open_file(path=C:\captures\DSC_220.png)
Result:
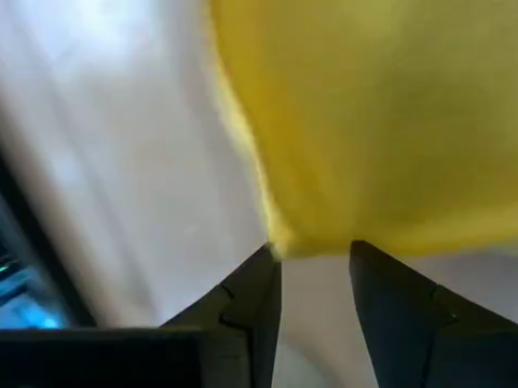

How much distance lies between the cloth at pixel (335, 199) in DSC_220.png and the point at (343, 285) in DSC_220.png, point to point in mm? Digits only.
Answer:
40
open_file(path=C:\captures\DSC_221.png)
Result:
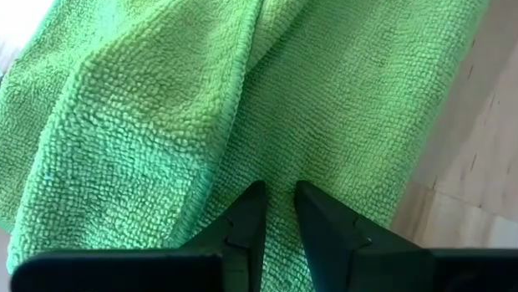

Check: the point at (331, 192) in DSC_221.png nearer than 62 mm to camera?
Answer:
no
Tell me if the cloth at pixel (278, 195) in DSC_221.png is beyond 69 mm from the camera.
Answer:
yes
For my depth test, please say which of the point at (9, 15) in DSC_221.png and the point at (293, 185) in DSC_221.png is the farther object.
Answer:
point at (9, 15) in DSC_221.png
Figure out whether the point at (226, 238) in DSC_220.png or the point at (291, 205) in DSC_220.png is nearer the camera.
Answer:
point at (291, 205) in DSC_220.png
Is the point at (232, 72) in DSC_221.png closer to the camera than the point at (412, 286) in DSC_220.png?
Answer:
no
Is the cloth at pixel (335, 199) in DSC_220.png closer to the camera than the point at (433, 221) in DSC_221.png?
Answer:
no
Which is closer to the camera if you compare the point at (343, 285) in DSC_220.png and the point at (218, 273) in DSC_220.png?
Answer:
point at (343, 285) in DSC_220.png
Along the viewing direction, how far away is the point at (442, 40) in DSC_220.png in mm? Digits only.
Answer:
82
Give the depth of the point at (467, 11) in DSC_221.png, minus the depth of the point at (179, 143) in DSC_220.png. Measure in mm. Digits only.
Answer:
-53
